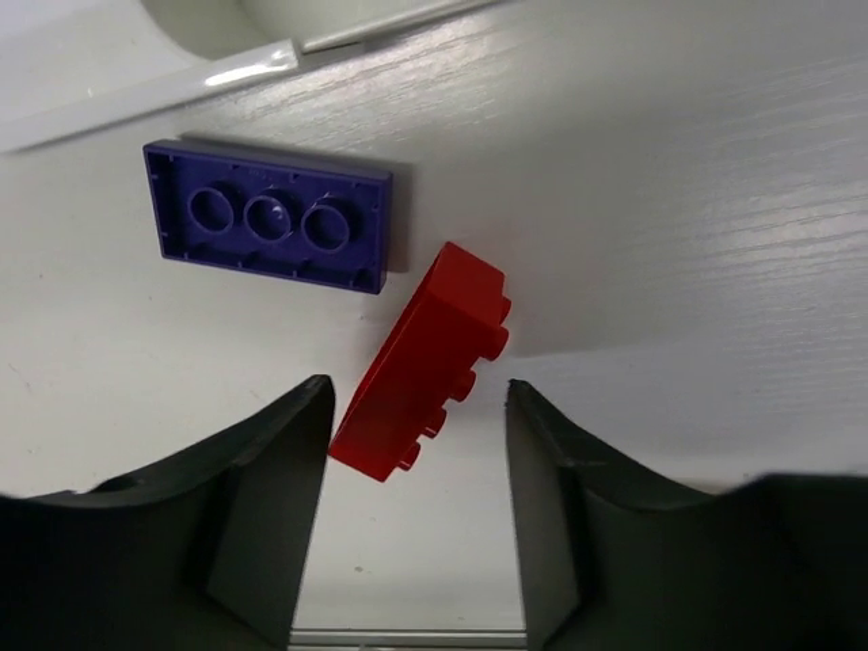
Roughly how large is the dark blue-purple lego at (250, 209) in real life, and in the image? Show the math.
Real size ≈ 6.3 cm
Edges: (151, 193), (387, 233)
Size in the image = √((387 - 151)² + (233 - 193)²) = 239 px
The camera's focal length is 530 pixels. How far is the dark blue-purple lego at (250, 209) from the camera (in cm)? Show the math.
Depth = focal length × real size / size in the image = 530 × 6.3 / 239 = 14.0 cm
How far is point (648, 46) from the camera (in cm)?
11.5
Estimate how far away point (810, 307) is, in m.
0.139
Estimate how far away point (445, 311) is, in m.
0.122
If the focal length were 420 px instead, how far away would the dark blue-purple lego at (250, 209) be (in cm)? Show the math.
Depth = focal length × real size / size in the image = 420 × 6.3 / 239 = 11.1 cm
